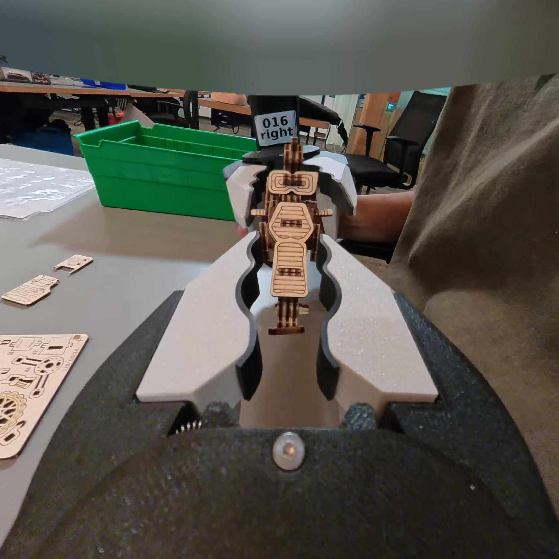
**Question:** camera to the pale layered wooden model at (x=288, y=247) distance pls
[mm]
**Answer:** 116 millimeters

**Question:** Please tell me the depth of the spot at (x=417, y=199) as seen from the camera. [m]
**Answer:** 0.247 meters

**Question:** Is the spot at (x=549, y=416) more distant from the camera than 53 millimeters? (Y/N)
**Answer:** Y

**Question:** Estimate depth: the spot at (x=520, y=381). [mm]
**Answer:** 134 millimeters

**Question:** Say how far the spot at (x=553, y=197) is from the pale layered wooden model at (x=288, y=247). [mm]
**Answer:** 129 millimeters

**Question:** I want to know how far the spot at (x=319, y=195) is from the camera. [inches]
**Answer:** 8.0 inches

